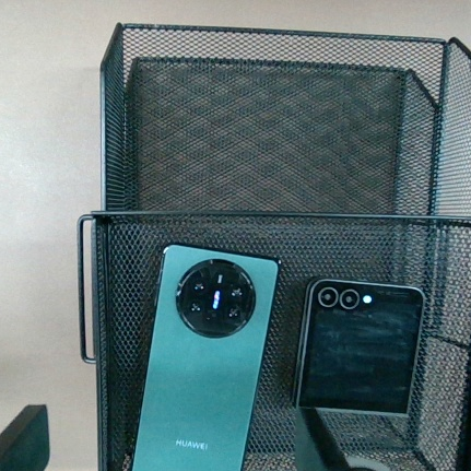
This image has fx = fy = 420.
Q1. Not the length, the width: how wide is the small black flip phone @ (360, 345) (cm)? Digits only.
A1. 7.3

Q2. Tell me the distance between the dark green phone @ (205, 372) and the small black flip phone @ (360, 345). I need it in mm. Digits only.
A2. 96

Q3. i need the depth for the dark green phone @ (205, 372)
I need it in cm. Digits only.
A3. 25.8

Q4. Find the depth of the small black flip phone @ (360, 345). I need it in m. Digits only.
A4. 0.259

